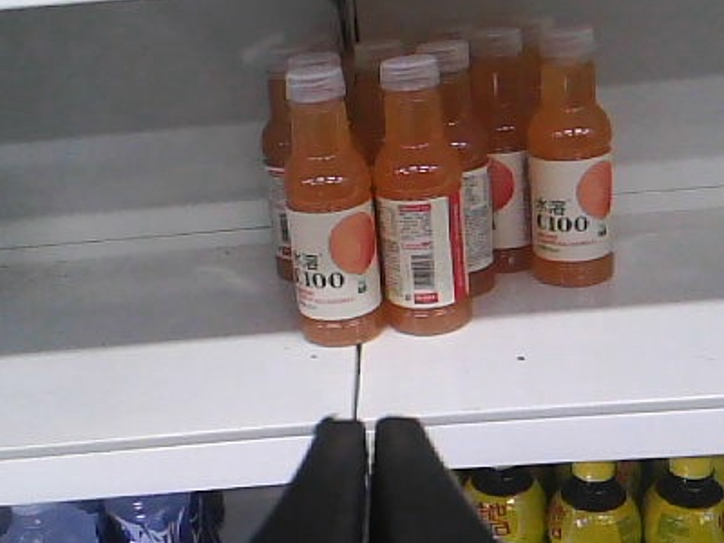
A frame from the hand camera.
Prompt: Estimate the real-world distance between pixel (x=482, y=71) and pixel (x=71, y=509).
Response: 46.3 centimetres

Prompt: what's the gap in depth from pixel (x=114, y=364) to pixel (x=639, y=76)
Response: 14.6 centimetres

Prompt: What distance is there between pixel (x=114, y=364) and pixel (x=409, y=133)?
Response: 27.6 centimetres

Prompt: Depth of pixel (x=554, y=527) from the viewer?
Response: 67.7 centimetres

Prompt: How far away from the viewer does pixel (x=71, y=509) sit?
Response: 69.6 centimetres

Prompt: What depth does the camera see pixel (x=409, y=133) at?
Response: 61.3 centimetres

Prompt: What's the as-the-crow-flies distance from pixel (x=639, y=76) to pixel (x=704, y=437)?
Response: 39.1 centimetres

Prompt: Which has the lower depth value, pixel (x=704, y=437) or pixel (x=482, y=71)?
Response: pixel (x=704, y=437)

